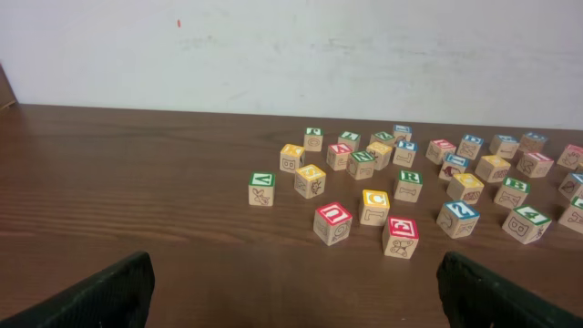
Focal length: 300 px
Q1. Fingertips to the yellow block at (375, 199): how far?
[1] 539 millimetres [2] 272 millimetres [3] 137 millimetres [4] 69 millimetres
A1. 2

